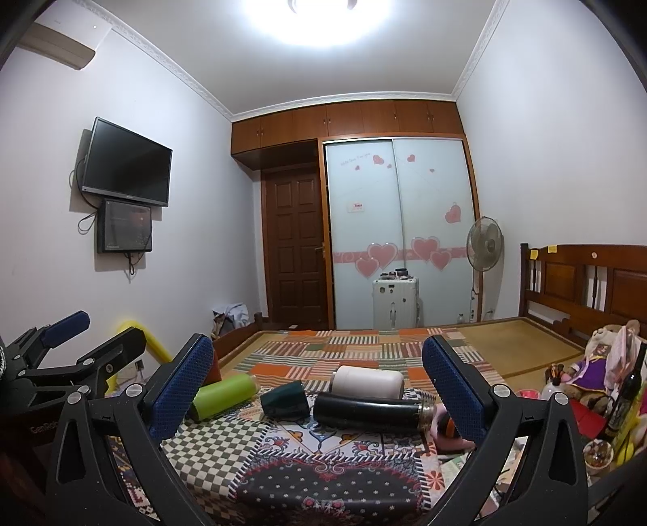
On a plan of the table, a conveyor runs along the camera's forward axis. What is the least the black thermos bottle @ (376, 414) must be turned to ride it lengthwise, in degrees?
69°
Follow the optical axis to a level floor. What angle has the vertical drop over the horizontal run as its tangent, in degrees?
1°
